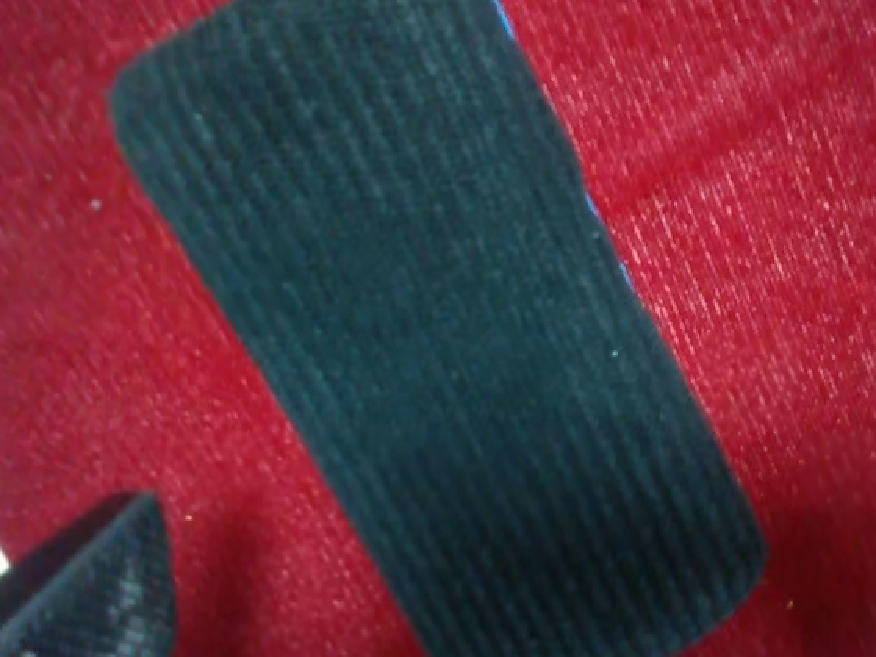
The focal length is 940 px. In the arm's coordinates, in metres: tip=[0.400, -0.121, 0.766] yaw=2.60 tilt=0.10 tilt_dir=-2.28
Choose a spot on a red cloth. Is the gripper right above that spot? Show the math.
Red cloth: pixel (776, 99)
Going straight down, the gripper lands at: (528, 499)
Error right in the picture ≈ 0.040 m
Error up in the picture ≈ 0.053 m
Picture right, in the arm's axes = (cos(yaw), sin(yaw)) = (cos(2.60), sin(2.60)) = (-0.857, 0.516)
Picture up, in the arm's axes = (-sin(yaw), cos(yaw)) = (-0.516, -0.857)
Move = error right · picture right + error up · picture up = 0.040 · (-0.857, 0.516) + 0.053 · (-0.516, -0.857) = (-0.062, -0.025) m
New position = tip + move = (0.400, -0.121) + (-0.062, -0.025) = (0.338, -0.146) m
Length of the move = √((-0.062)² + (-0.025)²) = 0.067 m
Lined up (within 0.02 m)? 0.067 ≥ 0.02, so no
